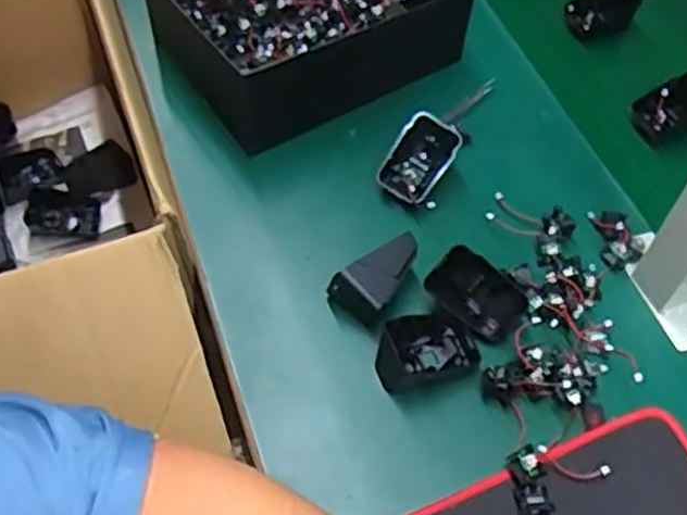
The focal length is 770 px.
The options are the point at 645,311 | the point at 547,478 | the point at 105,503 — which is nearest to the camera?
the point at 105,503

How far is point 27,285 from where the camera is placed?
1.641 feet

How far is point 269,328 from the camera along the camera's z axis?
559mm

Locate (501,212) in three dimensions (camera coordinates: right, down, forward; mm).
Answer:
(127, -36, 605)

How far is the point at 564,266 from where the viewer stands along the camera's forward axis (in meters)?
0.570

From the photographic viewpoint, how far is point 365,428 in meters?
0.521

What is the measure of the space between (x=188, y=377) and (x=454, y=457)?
0.187 meters

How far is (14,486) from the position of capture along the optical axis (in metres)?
0.307

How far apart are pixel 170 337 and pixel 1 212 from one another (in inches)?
11.69

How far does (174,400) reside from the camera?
53.2 centimetres

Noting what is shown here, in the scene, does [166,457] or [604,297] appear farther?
[604,297]

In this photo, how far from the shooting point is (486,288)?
21.93 inches

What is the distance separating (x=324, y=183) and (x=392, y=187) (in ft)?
0.187

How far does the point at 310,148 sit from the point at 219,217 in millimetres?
100

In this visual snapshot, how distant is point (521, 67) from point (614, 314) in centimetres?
24.8

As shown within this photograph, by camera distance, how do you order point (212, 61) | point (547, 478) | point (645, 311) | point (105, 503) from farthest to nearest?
point (212, 61) > point (645, 311) > point (547, 478) > point (105, 503)

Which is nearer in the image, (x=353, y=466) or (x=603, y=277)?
(x=353, y=466)

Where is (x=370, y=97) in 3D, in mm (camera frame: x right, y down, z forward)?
(25, -142, 671)

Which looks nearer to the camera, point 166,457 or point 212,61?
point 166,457

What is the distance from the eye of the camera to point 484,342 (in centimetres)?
55.4

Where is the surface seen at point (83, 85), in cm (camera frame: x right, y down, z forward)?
(-26.5, -17.8, 79.3)

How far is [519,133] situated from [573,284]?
0.171 m

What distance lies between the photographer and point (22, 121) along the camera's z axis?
79.3 cm
